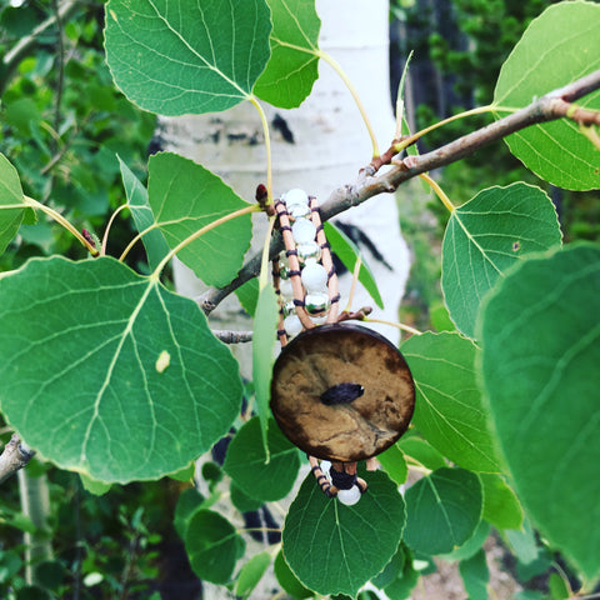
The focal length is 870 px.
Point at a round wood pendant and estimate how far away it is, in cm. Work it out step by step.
Location: (341, 393)
Edge pixels: (274, 370), (411, 415)
Apparent size = √((411 − 274)² + (415 − 370)²) = 144 px
Real size ≈ 2.7 cm
Distance = focal length × real size / apparent size = 870 × 2.7 / 144 = 16.3 cm
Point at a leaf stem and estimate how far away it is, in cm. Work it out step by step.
Location: (354, 96)
Edge pixels: (321, 50), (379, 155)
Apparent size = √((379 − 321)² + (155 − 50)²) = 120 px
Real size ≈ 2.7 cm
Distance = focal length × real size / apparent size = 870 × 2.7 / 120 = 19.6 cm
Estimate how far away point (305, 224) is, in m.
0.18
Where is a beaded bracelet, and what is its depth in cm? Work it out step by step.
Location: (304, 268)
Edge pixels: (298, 189), (306, 328)
Apparent size = √((306 − 298)² + (328 − 189)²) = 139 px
Real size ≈ 2.8 cm
Distance = focal length × real size / apparent size = 870 × 2.8 / 139 = 17.5 cm
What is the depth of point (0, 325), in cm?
15.3
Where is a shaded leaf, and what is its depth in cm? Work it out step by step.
Location: (491, 244)
Edge pixels: (446, 304), (536, 188)
Apparent size = √((536 − 446)² + (304 − 188)²) = 147 px
Real size ≈ 3.3 cm
Distance = focal length × real size / apparent size = 870 × 3.3 / 147 = 19.5 cm
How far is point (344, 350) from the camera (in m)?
0.16
